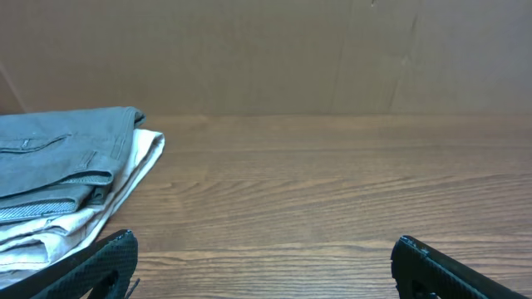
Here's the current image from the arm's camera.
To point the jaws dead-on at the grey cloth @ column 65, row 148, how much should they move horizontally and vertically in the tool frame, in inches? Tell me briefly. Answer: Go 9.5 inches left and 2.6 inches down.
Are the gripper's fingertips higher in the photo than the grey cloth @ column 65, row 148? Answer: No.
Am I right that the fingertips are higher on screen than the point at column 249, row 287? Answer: Yes.
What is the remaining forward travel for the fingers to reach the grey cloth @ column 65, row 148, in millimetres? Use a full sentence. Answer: Only counting the approach direction, the grey cloth @ column 65, row 148 is forward of the fingertip plane by 219 millimetres.
